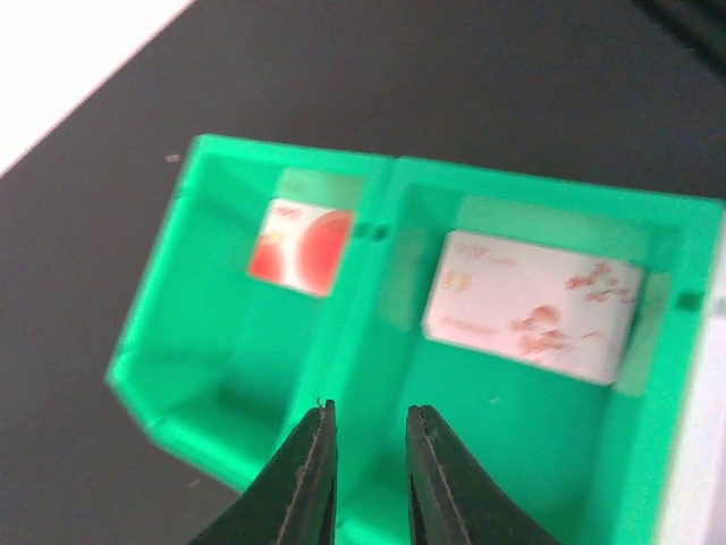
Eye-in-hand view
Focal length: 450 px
camera proximity the point at (x=647, y=53) vs the point at (x=67, y=168): The point at (x=647, y=53)
pixel of the green tray: (x=374, y=376)
